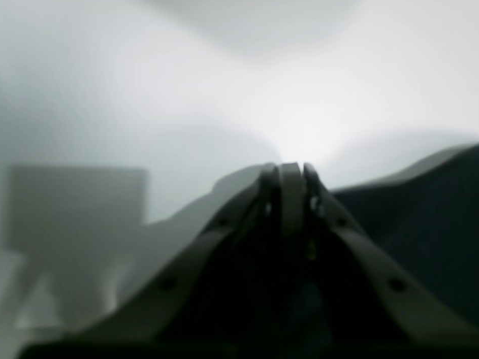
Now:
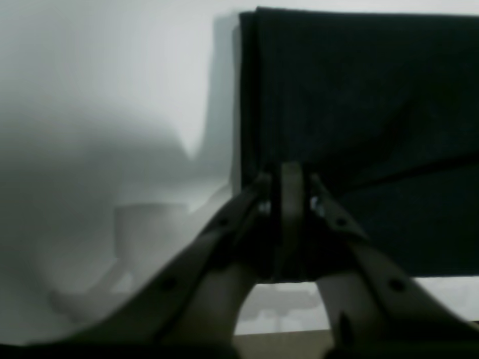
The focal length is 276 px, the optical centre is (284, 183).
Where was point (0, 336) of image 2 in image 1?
out of view
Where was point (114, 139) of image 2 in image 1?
out of view
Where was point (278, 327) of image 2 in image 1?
out of view
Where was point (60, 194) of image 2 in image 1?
out of view
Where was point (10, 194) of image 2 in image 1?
out of view
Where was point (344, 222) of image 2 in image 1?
on the gripper
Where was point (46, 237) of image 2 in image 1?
out of view
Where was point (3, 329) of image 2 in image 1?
out of view
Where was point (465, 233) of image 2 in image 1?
out of view
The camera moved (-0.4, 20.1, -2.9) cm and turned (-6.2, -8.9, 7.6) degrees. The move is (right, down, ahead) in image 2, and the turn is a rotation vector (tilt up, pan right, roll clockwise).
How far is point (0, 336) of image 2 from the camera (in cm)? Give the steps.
Match in image 1: out of view, so can't triangulate
Depth by eye ≈ 19.7 cm
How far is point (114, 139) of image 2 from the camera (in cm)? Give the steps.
Match in image 1: out of view, so can't triangulate
Depth by eye ≈ 17.4 cm
